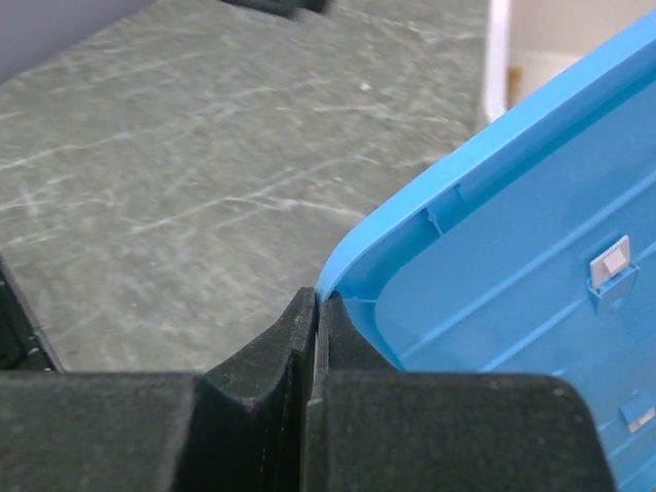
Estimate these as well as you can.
**What is the distance between the camera and the spot at (587, 327)?**
197mm

**What is the distance between the camera and the spot at (48, 442)?**
31mm

**What is the distance between the camera and the spot at (64, 450)?**
30mm

**What is the distance between the camera and the spot at (64, 309)?**
434mm

